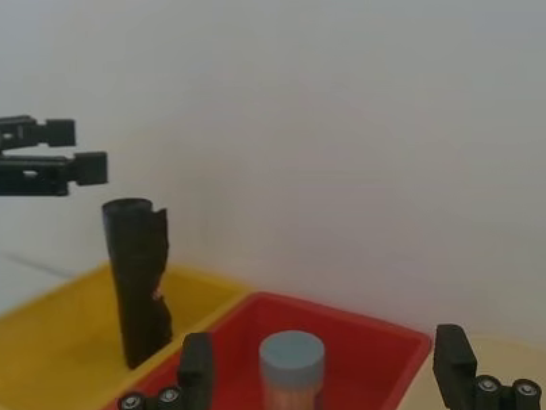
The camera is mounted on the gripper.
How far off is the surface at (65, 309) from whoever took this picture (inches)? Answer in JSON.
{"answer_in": 21.5}
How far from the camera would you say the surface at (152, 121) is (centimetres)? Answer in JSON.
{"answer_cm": 57.2}
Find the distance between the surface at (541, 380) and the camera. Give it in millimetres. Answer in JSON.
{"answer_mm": 409}
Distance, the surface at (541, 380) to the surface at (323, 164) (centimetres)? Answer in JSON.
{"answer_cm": 25.8}
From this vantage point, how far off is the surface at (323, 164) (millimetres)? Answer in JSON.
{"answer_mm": 488}
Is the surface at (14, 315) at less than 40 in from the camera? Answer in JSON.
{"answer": true}
